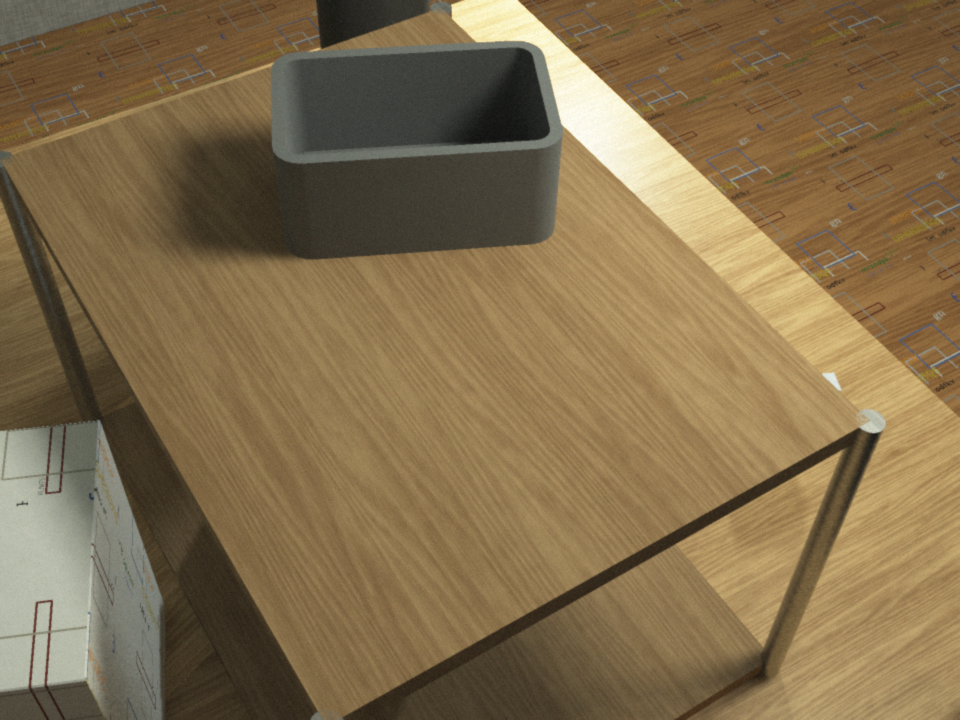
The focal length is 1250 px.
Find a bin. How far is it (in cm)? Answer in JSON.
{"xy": [415, 180], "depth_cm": 65.2}
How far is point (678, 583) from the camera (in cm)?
84.5
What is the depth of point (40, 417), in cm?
94.6
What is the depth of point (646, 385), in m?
0.632
